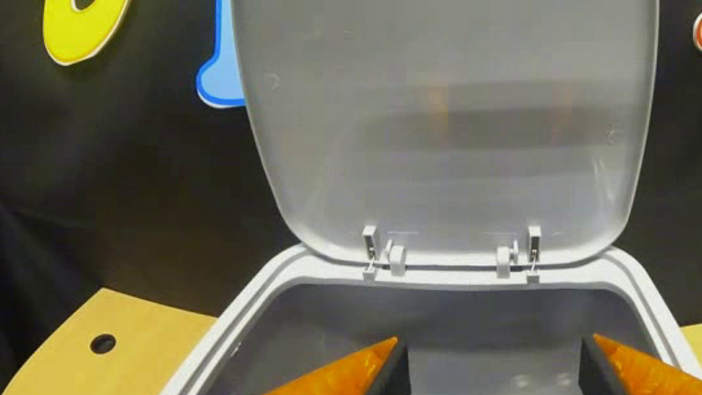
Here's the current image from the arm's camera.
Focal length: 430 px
Q: How far away does the point at x=586, y=292 sit from the point where this was shot (cm)?
A: 18.9 centimetres
Q: How far away does the raised lid at x=444, y=78 sit from the point where this was shot (cm)?
A: 16.8 centimetres
Q: How far away does the bin at x=231, y=324 sit from the point where this was shot (cm)?
A: 19.6 centimetres
